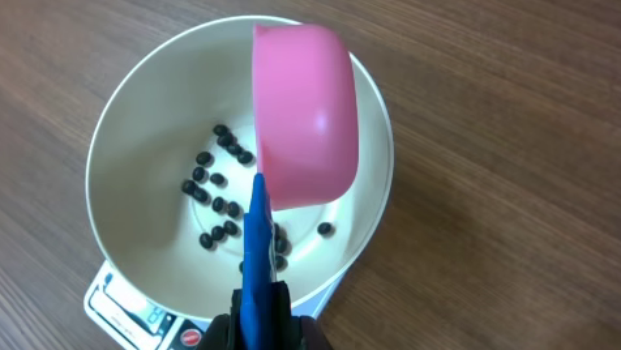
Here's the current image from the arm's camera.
what is the distance from camera to pixel (54, 86) minus the distance to pixel (326, 234)
I need it in cm. Answer in JSON. Answer: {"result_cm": 11.3}
Give the depth of pixel (161, 33) relative to the camera. I need it in cm. Answer in JSON. Answer: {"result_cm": 37.3}
How far off is pixel (526, 301) from whoever took this picture? I need it in cm. Answer in JSON. Answer: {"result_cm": 27.4}
the camera and pixel (549, 338) less than 20 centimeters apart? Answer in JSON. Answer: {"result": false}
For this image, determine the depth of pixel (523, 274). I need it in cm. Answer in JSON. Answer: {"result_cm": 27.8}
